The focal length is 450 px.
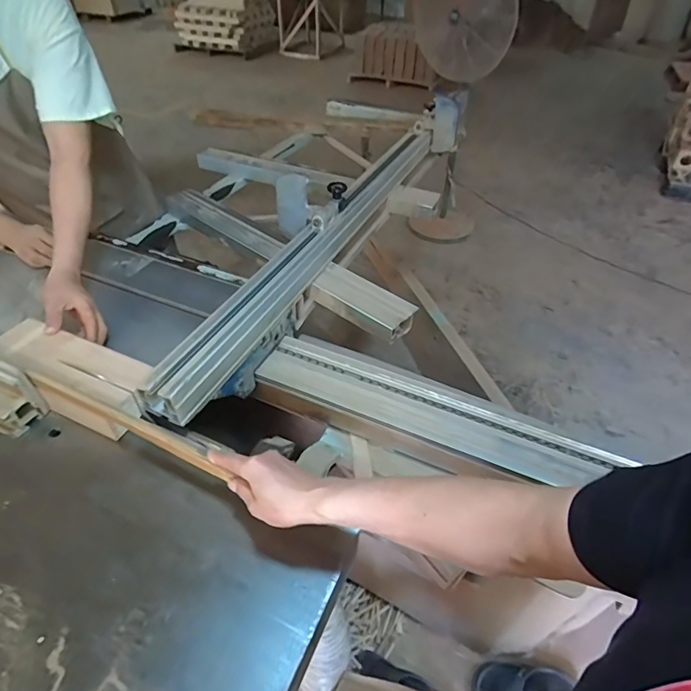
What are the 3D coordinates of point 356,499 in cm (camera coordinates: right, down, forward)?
(1.2, 16.9, 49.7)

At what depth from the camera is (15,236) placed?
1.114 metres

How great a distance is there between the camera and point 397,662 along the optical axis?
1291 mm

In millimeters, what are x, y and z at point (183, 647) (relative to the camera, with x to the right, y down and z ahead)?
(-190, 355, 534)

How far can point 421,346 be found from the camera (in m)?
1.946

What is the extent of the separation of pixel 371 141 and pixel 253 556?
2.108 metres

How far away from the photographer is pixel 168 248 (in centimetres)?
143.9

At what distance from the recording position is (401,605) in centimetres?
133.5

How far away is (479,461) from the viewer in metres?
0.807

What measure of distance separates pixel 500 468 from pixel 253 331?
530 millimetres

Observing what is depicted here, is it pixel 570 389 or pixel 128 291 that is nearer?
pixel 128 291

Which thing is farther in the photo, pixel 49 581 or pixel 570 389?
pixel 570 389

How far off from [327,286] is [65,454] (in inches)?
24.11

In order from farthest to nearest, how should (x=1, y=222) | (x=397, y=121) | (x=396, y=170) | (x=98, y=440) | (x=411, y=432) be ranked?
(x=397, y=121)
(x=396, y=170)
(x=1, y=222)
(x=411, y=432)
(x=98, y=440)

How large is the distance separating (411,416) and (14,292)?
3.031 ft

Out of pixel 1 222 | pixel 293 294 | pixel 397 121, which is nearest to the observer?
pixel 293 294

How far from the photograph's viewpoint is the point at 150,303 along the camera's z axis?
1.019 meters

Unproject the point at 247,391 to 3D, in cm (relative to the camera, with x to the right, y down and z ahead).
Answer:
(-19.8, 9.3, 92.2)

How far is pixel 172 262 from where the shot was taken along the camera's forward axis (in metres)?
1.121

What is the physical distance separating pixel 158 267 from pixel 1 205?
547 mm

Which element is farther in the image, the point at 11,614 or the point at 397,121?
the point at 397,121

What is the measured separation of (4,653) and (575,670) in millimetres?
1377

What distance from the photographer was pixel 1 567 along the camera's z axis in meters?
0.592
